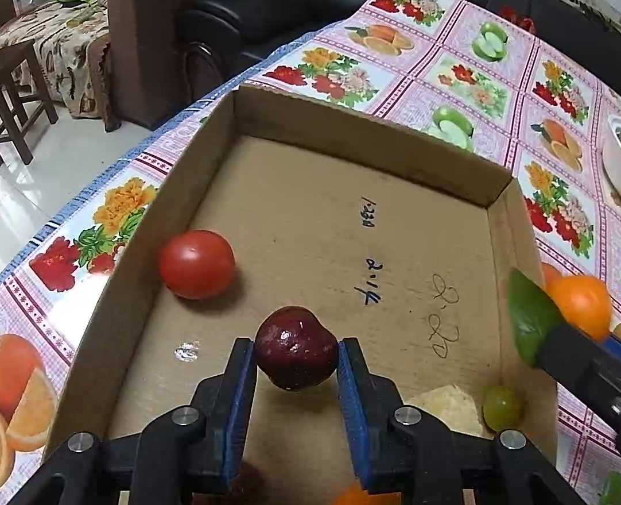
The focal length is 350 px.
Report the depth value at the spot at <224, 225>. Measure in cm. approx. 19 cm
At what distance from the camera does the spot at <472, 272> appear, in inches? approx. 8 in
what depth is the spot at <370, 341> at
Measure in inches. approx. 7 in
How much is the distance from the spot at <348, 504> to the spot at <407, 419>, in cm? approx. 6 cm
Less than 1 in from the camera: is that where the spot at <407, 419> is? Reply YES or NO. NO
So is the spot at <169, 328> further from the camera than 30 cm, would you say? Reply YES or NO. NO
